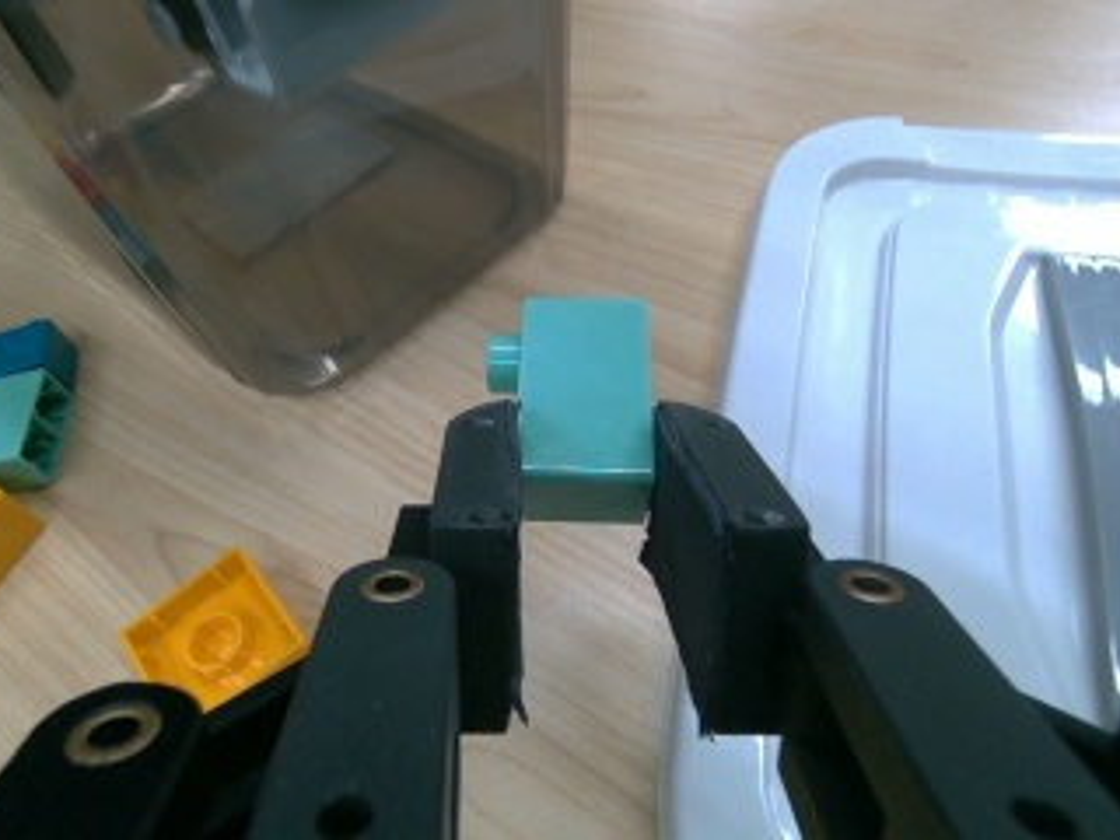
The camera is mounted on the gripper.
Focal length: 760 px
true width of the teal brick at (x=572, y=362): 18mm
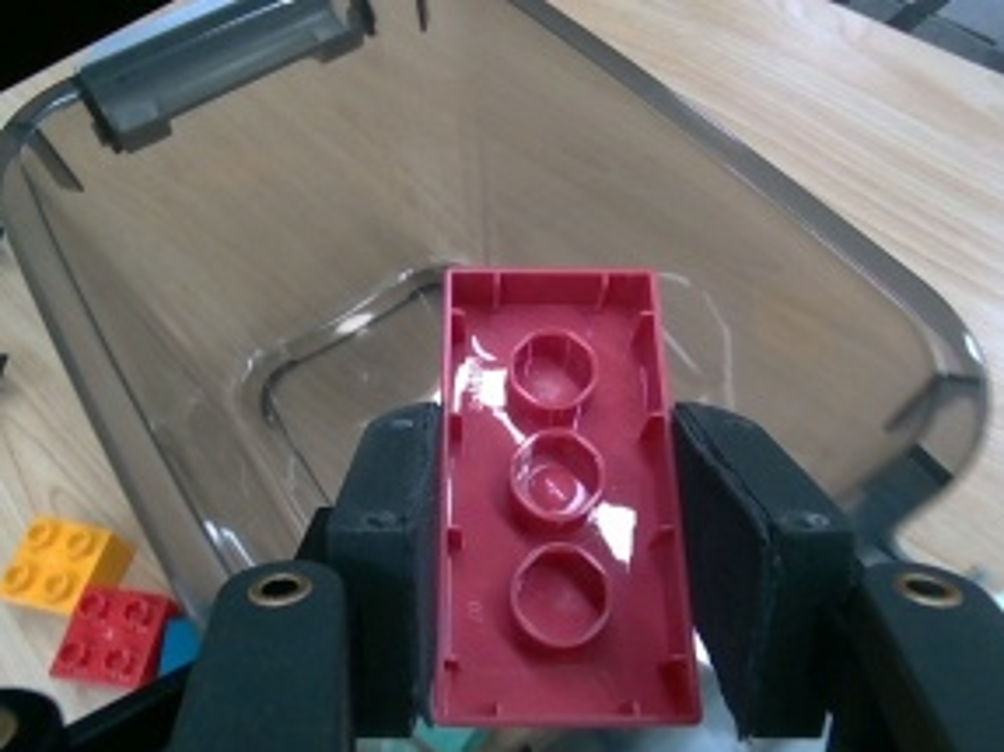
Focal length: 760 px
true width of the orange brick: 36mm
